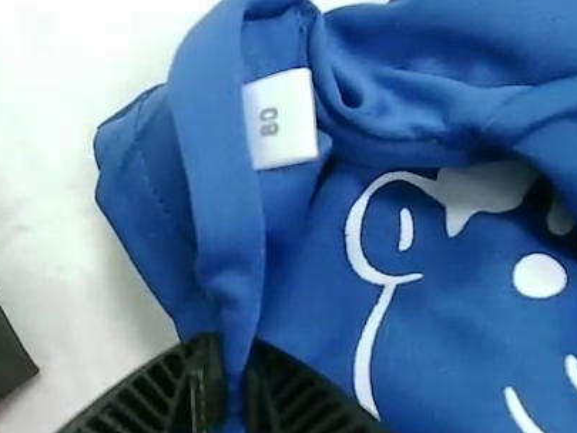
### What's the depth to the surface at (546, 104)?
Somewhere near 13.7 cm.

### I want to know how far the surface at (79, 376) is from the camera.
Maybe 18.2 cm.

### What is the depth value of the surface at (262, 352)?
Somewhere near 12.6 cm.

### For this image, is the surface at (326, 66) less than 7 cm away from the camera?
No

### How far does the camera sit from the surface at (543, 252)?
The camera is 15.2 cm from the surface at (543, 252).

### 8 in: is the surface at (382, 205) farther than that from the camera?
No

